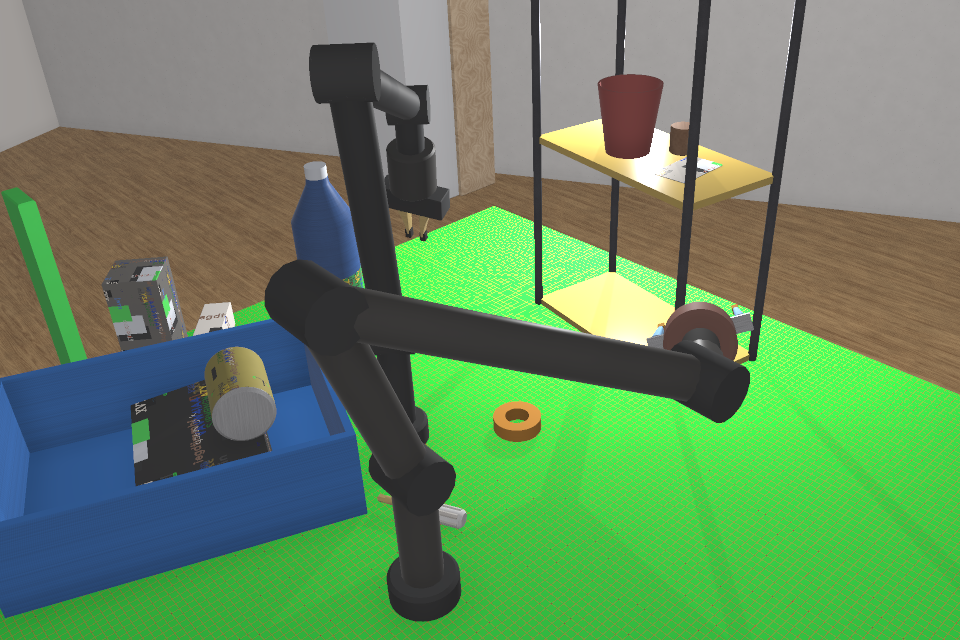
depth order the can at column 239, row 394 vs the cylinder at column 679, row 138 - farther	The cylinder
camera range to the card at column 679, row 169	118.1 centimetres
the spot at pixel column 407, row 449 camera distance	80.9 centimetres
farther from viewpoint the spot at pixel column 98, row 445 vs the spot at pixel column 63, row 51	The spot at pixel column 63, row 51
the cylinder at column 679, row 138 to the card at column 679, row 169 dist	5.8 centimetres
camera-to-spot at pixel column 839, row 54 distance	341.5 centimetres
